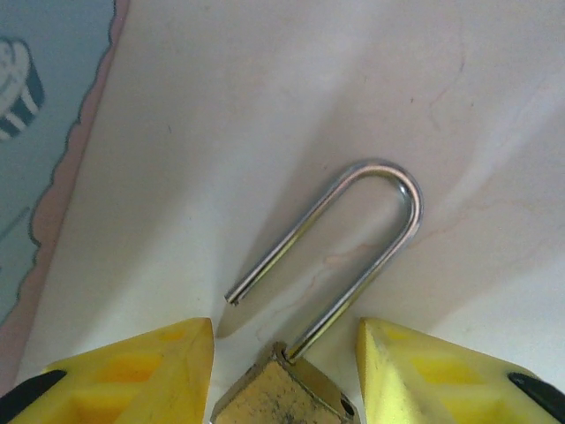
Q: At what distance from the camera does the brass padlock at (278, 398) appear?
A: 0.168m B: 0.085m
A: B
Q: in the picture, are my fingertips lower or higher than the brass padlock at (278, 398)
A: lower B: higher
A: B
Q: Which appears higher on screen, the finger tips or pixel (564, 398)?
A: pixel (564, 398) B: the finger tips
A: B
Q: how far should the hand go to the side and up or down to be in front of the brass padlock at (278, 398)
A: left by 0.002m and down by 0.007m
